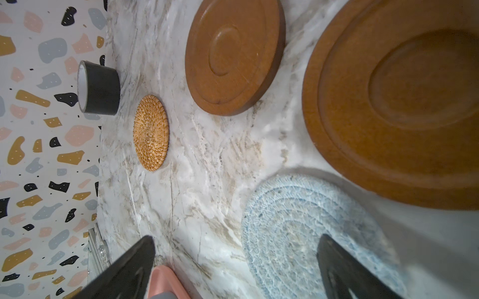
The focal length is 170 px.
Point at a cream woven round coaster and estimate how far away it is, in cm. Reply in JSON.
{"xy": [150, 125], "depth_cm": 25.0}
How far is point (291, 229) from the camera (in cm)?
12.1
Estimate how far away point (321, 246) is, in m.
0.091
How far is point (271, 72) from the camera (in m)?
0.126
